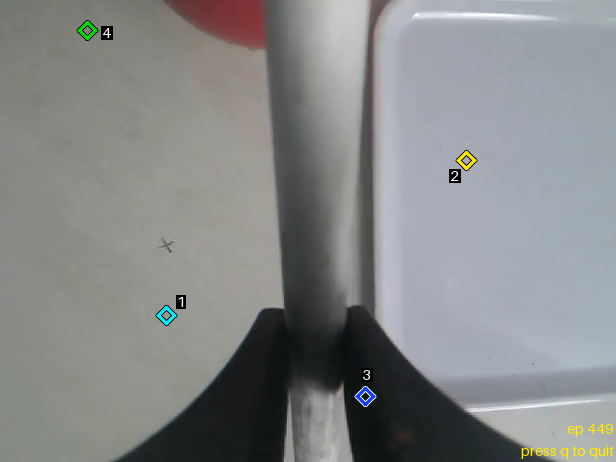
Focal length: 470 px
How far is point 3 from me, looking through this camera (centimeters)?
8.3 cm
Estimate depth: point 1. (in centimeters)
28.5 cm
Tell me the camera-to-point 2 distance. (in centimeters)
30.3 cm
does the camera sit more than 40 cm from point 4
no
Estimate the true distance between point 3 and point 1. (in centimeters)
22.4 cm
